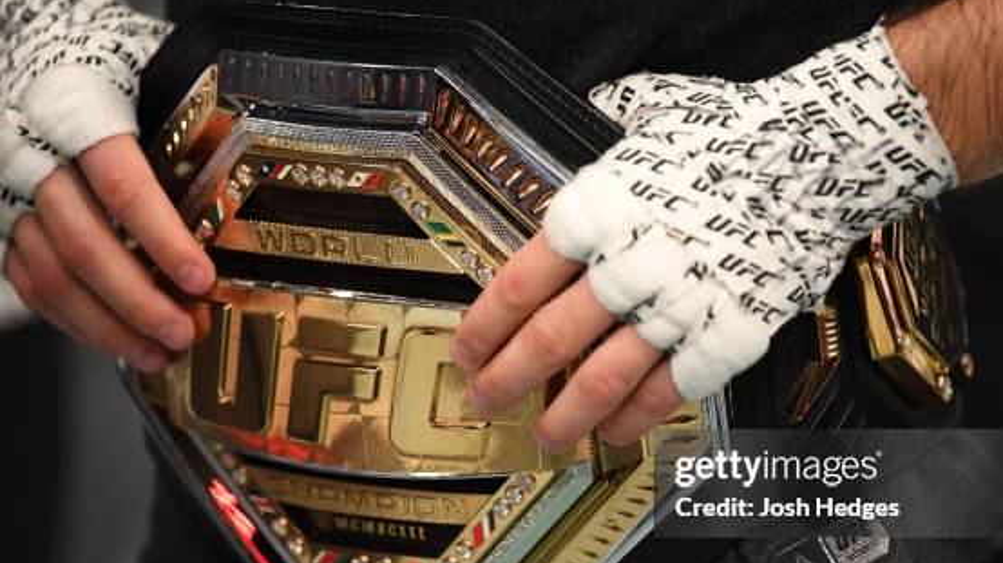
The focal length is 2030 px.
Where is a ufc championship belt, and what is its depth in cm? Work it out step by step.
Location: (377, 308)
Edge pixels: (145, 142), (942, 424)
Size in pixels = √((942 − 145)² + (424 − 142)²) = 845 px
Real size ≈ 36.5 cm
Depth = focal length × real size ÷ size in pixels = 2030 × 36.5 ÷ 845 = 87.7 cm
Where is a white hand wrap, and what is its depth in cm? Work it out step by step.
Location: (743, 200)
Edge pixels: (594, 290), (920, 95)
Size in pixels = √((920 − 594)² + (290 − 95)²) = 380 px
Real size ≈ 15.1 cm
Depth = focal length × real size ÷ size in pixels = 2030 × 15.1 ÷ 380 = 80.7 cm
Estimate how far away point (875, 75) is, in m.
0.821
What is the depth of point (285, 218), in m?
0.872
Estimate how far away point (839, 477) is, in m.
0.905
